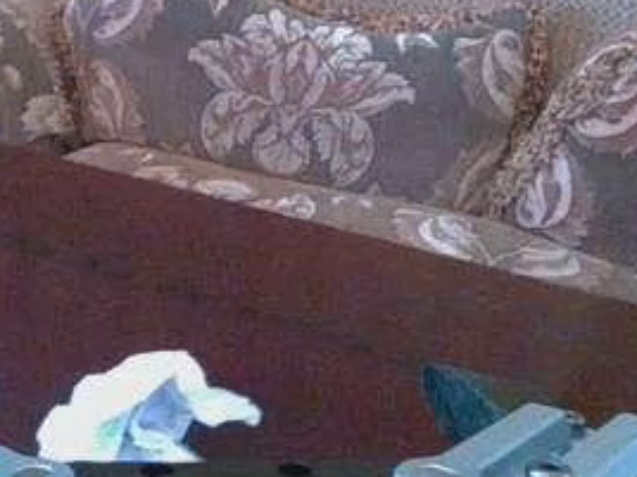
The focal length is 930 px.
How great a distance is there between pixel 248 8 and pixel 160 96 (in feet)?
0.59

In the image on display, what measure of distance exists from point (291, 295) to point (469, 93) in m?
1.02

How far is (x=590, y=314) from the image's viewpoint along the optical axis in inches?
13.67

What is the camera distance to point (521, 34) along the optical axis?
1.33m

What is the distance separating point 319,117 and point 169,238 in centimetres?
97.6

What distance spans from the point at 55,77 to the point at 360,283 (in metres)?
1.11

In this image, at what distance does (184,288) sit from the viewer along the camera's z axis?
1.073 feet

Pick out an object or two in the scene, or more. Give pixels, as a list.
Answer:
- white crumpled scrap (134, 406)

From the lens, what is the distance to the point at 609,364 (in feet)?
1.06

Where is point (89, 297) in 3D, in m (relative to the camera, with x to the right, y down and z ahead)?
(-0.079, 0.021, 0.315)

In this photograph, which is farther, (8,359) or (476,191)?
(476,191)

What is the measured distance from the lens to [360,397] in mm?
289

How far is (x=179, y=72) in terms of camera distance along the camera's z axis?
4.345 feet

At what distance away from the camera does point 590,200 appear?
1224 mm

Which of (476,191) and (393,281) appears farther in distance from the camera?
(476,191)

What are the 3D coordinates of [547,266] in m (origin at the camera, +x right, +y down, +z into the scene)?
(0.270, 0.032, 1.187)

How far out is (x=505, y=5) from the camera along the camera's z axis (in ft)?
4.46

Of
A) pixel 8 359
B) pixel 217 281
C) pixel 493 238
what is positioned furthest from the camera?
pixel 493 238
